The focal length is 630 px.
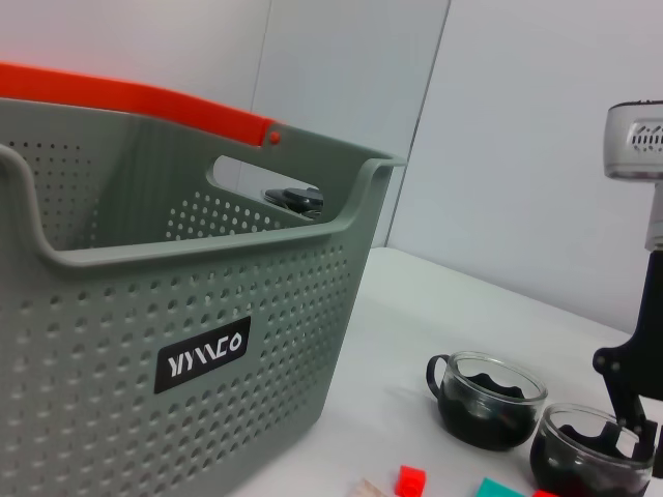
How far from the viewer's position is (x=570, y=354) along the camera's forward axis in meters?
0.715

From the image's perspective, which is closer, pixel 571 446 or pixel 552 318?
pixel 571 446

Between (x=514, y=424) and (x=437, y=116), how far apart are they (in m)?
0.589

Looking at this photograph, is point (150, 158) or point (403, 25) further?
point (403, 25)

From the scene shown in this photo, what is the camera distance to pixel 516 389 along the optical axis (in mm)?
494

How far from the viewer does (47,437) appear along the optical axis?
0.749ft

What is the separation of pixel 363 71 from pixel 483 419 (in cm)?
48.3

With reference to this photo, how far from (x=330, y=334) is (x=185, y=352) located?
0.142 m

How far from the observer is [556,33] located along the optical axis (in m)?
0.852

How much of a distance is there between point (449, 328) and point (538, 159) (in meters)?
0.323

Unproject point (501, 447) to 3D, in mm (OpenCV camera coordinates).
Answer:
(129, 143, 465)

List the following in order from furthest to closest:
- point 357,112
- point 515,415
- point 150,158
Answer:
point 357,112 → point 150,158 → point 515,415

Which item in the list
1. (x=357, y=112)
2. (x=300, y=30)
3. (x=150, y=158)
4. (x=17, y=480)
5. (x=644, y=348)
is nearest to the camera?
(x=17, y=480)

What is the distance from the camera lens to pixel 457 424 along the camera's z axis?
0.470 m

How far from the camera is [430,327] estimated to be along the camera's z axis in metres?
0.697

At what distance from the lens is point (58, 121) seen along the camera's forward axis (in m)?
0.462

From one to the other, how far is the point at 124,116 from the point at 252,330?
269 mm

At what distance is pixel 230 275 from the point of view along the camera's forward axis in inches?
11.07

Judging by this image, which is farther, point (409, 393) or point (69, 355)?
point (409, 393)

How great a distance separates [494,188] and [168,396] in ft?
2.421

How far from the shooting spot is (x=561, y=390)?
0.610 metres

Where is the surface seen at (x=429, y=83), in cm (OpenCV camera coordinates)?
(15.5, -25.3, 94.2)

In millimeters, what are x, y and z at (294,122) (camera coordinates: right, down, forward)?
(-34, -146, 708)
